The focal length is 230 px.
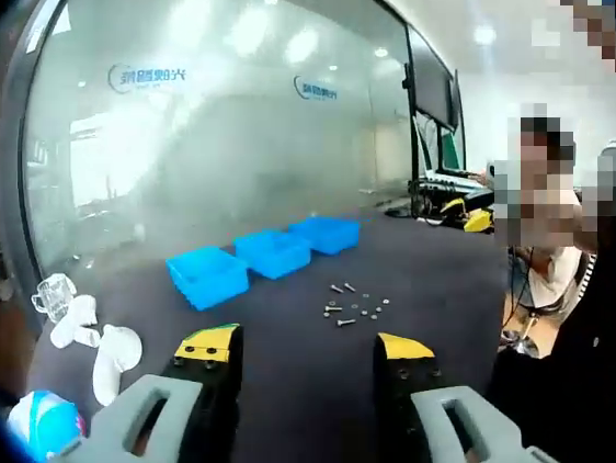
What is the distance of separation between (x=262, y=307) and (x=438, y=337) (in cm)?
26.7

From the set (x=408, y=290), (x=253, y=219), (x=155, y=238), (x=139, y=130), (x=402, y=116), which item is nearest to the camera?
(x=408, y=290)

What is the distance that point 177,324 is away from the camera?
30.2cm

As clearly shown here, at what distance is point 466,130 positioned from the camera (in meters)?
2.532

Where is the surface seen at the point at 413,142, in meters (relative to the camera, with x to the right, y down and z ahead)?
(0.461, -0.392, 0.888)

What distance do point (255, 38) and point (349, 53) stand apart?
1.809 feet

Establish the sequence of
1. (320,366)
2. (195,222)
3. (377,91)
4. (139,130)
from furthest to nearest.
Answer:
1. (377,91)
2. (195,222)
3. (139,130)
4. (320,366)

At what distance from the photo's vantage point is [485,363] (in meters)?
0.179

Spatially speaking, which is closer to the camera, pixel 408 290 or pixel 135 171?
pixel 408 290

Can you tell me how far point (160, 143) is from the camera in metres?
0.497

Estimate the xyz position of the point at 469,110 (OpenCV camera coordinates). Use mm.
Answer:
(2306, -1745, 2385)

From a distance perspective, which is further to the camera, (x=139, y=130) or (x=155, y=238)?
(x=155, y=238)

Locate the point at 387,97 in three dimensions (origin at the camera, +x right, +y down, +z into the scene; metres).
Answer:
(0.481, -0.821, 1.187)

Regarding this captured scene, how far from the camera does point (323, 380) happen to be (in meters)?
0.210

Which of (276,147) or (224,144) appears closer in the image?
(224,144)

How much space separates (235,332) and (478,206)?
1.521ft

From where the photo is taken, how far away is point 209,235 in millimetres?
657

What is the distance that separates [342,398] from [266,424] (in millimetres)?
78

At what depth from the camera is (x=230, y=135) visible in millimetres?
636

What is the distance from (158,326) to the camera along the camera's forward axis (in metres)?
0.291

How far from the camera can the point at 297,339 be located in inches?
10.98

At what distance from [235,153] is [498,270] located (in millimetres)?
769

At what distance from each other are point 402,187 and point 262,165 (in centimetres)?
107.4
